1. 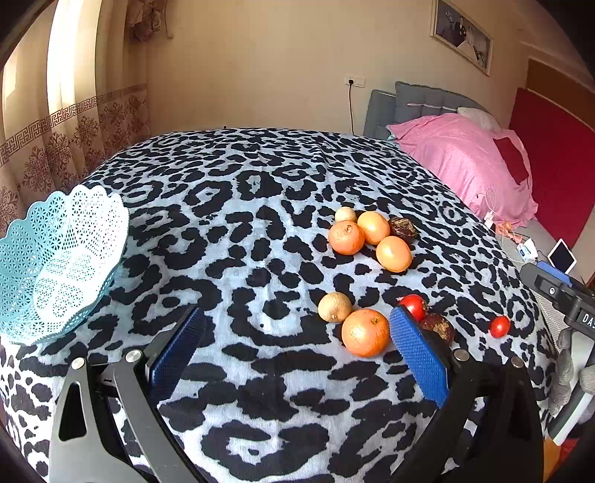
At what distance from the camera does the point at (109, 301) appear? 16.2 centimetres
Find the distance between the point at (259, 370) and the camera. 14.8 centimetres
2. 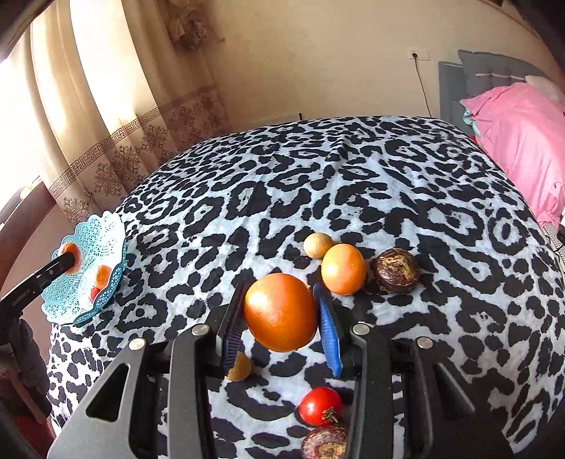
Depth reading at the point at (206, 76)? 124.4 centimetres
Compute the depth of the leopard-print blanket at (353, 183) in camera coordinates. 26.5 centimetres
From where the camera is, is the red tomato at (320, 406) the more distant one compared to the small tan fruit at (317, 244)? no
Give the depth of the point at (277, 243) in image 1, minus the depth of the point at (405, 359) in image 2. 18.9 centimetres
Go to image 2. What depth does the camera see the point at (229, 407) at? 12.8 centimetres
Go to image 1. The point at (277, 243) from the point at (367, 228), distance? 10.3 centimetres
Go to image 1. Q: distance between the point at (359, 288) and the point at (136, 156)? 47.6 centimetres
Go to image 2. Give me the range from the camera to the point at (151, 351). 6.5 centimetres
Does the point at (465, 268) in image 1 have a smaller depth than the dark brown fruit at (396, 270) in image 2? no
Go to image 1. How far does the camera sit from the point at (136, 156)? 36.6 centimetres
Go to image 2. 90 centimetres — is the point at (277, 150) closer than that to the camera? yes
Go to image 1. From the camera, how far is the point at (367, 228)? 25.5 centimetres
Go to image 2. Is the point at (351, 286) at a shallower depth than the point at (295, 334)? no
